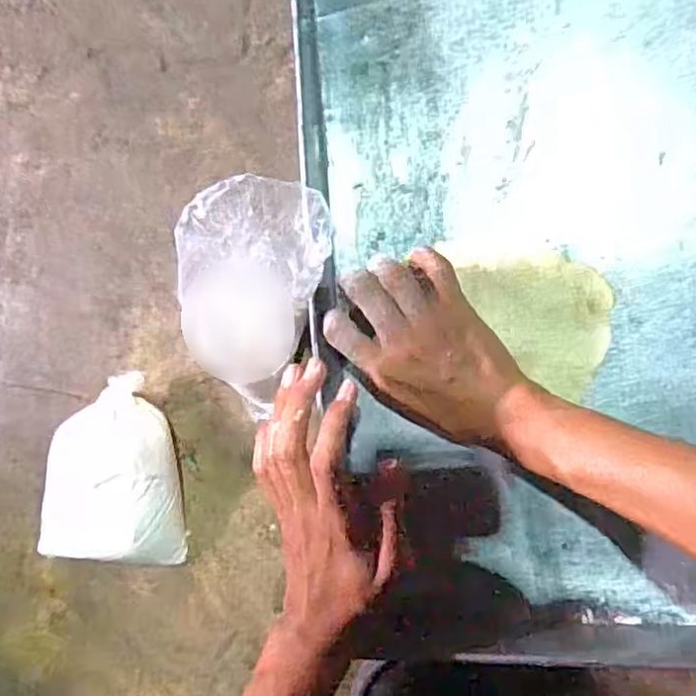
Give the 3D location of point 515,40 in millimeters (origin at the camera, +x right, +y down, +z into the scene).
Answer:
(115, -211, 425)

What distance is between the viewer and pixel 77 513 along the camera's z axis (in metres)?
0.472

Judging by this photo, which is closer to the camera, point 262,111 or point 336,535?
point 336,535

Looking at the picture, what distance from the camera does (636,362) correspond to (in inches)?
16.85

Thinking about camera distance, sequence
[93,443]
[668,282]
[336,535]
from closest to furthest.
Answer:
[336,535], [668,282], [93,443]

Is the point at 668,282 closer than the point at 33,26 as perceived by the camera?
Yes

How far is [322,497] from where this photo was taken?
360 mm

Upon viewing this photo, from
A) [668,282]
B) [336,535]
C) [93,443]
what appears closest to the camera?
[336,535]

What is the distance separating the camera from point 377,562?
1.213ft

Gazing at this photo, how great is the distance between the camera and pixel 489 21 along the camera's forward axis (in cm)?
42.8

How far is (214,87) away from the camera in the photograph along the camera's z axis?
46.8cm

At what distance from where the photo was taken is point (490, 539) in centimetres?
45.2

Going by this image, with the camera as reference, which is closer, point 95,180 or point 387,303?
point 387,303

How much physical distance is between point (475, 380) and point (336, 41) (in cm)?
25.7

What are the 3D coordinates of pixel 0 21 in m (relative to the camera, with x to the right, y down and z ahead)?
(-0.265, -0.250, 0.493)

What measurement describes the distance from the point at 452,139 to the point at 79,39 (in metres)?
0.291

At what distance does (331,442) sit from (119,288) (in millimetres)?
238

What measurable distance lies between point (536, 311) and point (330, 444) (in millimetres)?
172

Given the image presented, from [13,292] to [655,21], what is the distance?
508 mm

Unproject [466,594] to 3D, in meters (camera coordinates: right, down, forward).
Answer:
(0.083, 0.171, 0.448)

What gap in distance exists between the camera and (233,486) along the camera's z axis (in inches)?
19.23

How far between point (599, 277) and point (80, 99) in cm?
40.3

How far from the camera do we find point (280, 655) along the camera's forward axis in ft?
1.258
